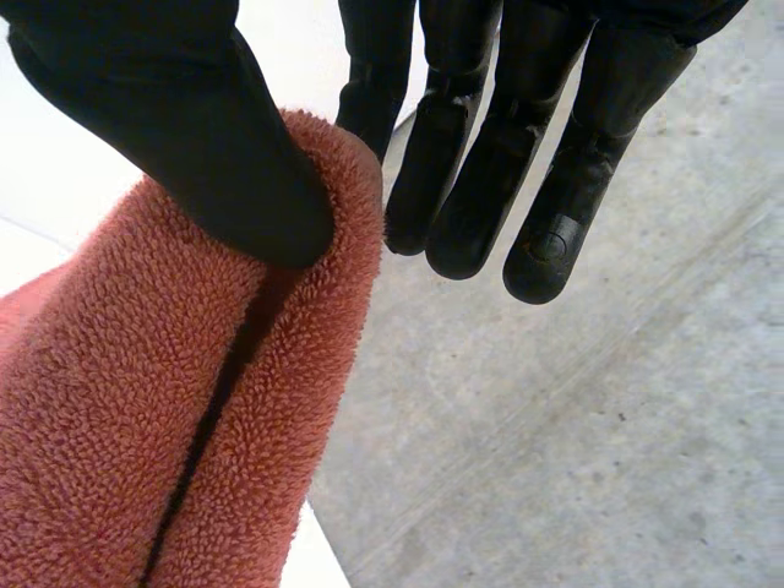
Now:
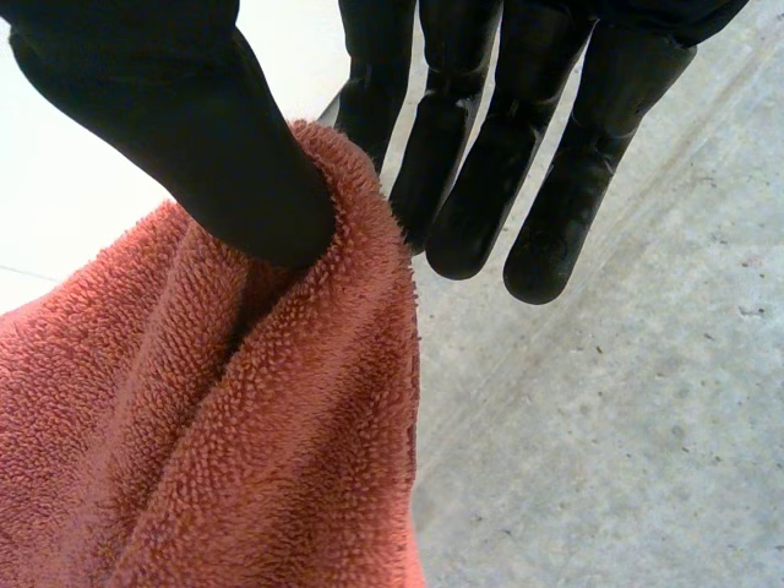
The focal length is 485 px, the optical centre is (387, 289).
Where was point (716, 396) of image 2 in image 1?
[744, 488]
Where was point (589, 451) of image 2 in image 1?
[597, 523]
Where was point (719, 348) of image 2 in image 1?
[754, 437]
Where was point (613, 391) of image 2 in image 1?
[630, 463]
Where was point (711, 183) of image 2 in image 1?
[764, 260]
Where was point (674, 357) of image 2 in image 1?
[702, 437]
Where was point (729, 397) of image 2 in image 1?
[759, 492]
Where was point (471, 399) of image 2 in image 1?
[480, 446]
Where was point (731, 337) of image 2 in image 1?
[769, 427]
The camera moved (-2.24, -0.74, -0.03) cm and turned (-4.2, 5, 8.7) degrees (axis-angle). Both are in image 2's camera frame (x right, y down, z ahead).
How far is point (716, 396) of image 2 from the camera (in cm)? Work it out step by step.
Same point in image 1: (744, 488)
Lens distortion: small
With the camera's turn undone = (744, 488) rotated by (4.2, -5, -8.7) degrees = (697, 389)
Parallax in x = 697 − 716 = -19 px
Pixels from centre = 697 − 387 = 310 px
Depth = (focal length × move right − pixels from centre × move ahead) / parallax = (485 × (-2.24) − 310 × (-0.03)) / (-19) = (-1086.4 − (-9.3)) / (-19) = -1077.1 / (-19) = 56.7 cm
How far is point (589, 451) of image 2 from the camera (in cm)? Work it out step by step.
Same point in image 1: (597, 523)
Lens distortion: small
With the camera's turn undone = (597, 523) rotated by (4.2, -5, -8.7) degrees = (571, 445)
Parallax in x = 571 − 589 = -18 px
Pixels from centre = 571 − 387 = 184 px
Depth = (focal length × move right − pixels from centre × move ahead) / parallax = (485 × (-2.24) − 184 × (-0.03)) / (-18) = (-1086.4 − (-5.52)) / (-18) = -1080.88 / (-18) = 60.0 cm
